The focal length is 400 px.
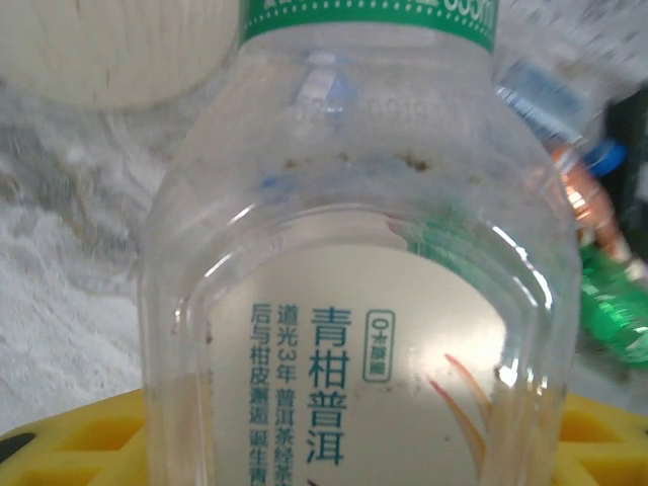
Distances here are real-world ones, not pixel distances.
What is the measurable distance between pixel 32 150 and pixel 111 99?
0.068 metres

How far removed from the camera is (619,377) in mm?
388

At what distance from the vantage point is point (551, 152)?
343mm

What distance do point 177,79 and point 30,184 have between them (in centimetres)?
13.2

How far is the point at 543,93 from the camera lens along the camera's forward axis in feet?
1.184

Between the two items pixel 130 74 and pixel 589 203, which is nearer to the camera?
pixel 130 74

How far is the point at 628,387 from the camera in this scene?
1.273 ft

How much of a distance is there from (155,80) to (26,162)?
0.112 m

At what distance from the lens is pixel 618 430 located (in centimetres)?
6.2

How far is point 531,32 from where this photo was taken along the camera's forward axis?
0.458 metres

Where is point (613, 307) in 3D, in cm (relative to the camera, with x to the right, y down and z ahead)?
(24.7, 5.5, 34.1)

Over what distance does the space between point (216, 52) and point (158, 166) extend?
10.3 centimetres

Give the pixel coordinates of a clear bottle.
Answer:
(354,304)

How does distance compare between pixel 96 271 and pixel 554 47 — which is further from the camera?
pixel 554 47

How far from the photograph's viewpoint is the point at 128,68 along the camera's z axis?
0.263 metres

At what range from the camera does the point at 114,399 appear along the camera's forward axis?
7.5 cm

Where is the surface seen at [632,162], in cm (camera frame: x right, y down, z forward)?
(30.7, -8.2, 39.7)

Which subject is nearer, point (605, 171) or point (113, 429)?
point (113, 429)
